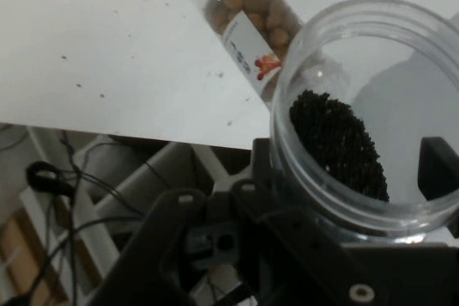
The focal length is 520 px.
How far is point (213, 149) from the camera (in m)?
1.421
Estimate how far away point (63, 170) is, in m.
0.833
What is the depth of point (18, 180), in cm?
157.1
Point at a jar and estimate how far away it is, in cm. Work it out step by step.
Pixel: (256, 24)
Endpoints: (231, 54), (290, 9)
Apparent size = √((290 − 231)² + (54 − 9)²) = 74 px
True size ≈ 5.9 cm
Depth = focal length × true size / apparent size = 520 × 5.9 / 74 = 41.5 cm
